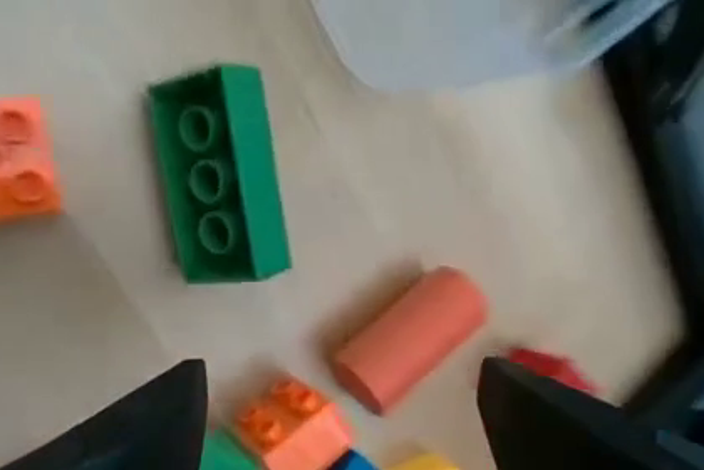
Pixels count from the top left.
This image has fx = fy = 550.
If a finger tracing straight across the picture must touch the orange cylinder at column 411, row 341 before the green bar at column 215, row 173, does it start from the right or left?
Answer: right
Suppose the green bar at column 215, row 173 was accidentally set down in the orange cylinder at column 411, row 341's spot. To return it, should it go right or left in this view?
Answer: left
